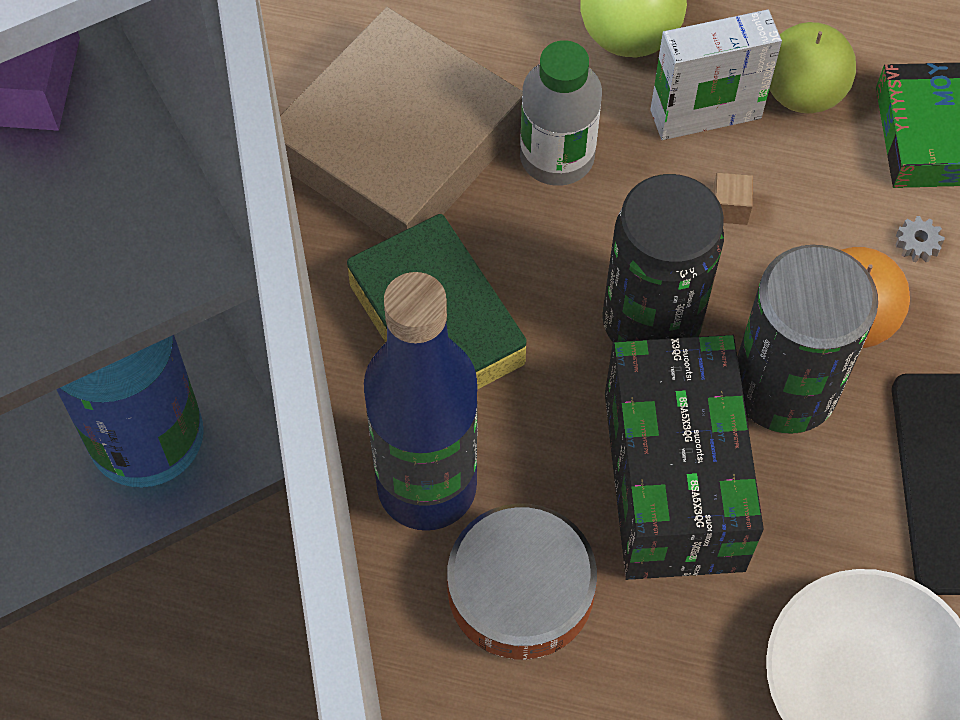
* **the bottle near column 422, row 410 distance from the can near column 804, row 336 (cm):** 21.8
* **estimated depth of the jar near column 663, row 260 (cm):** 95.2
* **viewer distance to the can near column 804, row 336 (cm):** 93.5
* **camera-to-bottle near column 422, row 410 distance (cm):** 87.7
